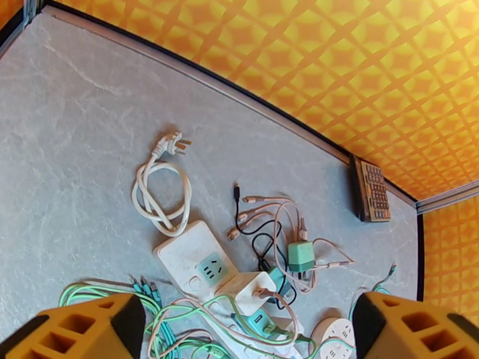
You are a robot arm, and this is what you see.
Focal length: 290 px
Q1. If the white adapter at (332, 327) were shoved to the right across the picture, would it head toward the edge or the middle?
A1. The edge

Q2. To shift the view from the white adapter at (332, 327) toward the socket strip at (199, 267), should the camera pan left or right?
A2. Left

Q3. Quick one, camera's view: which side of the socket strip at (199, 267) is closer to the gripper, left or right?
A3. Right

